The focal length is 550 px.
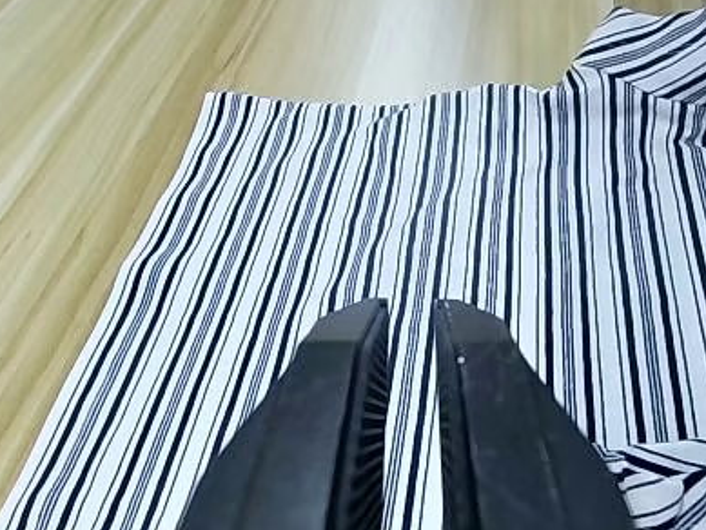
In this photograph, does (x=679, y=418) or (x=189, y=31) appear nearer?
(x=679, y=418)

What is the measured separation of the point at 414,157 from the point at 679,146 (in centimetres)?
14.4

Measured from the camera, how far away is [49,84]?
0.420 m

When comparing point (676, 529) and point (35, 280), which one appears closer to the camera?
point (676, 529)

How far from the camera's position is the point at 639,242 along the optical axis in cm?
24.8

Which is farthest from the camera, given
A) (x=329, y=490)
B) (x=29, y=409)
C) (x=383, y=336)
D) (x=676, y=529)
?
(x=29, y=409)

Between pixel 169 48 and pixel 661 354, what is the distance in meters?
0.386

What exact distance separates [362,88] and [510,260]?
0.550 feet

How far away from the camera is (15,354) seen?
11.02 inches

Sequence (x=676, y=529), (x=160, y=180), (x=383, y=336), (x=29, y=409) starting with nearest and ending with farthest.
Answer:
(x=383, y=336)
(x=676, y=529)
(x=29, y=409)
(x=160, y=180)

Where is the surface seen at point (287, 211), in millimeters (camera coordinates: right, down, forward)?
(-34, -28, 302)

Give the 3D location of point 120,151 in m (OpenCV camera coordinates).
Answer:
(-0.139, -0.069, 0.360)

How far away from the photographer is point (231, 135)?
1.149ft

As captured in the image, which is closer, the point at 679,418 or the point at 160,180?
the point at 679,418

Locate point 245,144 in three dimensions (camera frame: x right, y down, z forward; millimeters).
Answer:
(-63, -72, 343)

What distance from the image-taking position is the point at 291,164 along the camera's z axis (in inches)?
12.79

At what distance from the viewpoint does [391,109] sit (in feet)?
1.113

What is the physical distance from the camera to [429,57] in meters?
0.369

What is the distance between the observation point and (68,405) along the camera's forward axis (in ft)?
0.840

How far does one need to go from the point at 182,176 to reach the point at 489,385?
11.75 inches

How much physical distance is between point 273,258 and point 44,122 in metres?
0.212

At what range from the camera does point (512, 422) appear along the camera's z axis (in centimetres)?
6.1

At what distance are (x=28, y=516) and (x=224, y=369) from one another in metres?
0.089
